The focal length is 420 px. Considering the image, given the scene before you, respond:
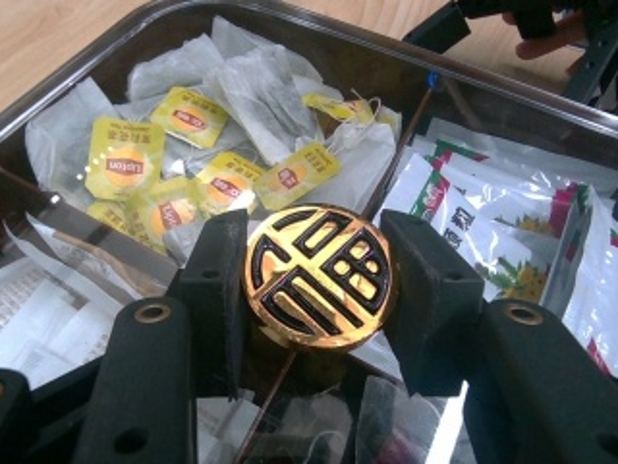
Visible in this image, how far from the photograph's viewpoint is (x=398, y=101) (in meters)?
0.192

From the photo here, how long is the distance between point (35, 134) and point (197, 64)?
80mm

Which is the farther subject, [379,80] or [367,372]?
[379,80]

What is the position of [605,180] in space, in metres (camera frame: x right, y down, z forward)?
(0.118, -0.021, 0.178)

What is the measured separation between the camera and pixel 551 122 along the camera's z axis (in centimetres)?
17.2

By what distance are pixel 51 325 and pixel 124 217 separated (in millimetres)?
45

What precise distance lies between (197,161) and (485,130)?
0.402ft

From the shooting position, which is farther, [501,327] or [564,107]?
[564,107]

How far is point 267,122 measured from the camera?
17.2 centimetres

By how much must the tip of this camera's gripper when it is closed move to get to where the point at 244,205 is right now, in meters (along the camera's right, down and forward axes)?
(-0.025, -0.018, 0.047)

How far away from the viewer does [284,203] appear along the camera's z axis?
15.0 cm

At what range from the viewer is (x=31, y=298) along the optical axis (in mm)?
142

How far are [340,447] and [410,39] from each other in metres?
0.224

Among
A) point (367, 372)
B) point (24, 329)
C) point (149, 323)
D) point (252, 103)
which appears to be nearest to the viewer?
point (149, 323)

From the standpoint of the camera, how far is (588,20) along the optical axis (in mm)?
203

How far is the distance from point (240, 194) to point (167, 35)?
0.287ft

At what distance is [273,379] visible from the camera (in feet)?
0.370

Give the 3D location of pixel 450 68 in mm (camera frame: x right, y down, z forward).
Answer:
(57, -66, 174)

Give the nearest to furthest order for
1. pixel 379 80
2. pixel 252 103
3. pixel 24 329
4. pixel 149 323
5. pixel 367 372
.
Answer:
pixel 149 323
pixel 367 372
pixel 24 329
pixel 252 103
pixel 379 80

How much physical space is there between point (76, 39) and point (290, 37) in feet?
0.526

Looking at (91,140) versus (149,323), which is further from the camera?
(91,140)

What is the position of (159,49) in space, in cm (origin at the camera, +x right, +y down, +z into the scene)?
(-6.9, -8.3, 18.6)

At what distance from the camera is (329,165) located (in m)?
0.155

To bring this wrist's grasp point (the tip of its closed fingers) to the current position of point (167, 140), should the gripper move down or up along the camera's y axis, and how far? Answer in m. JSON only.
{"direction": "up", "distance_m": 0.044}

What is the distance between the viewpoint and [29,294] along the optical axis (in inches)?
5.66

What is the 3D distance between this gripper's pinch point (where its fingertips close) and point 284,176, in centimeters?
5.6

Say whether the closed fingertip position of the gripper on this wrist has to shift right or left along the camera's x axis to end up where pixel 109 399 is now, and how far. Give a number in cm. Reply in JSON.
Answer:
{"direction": "left", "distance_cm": 2.6}
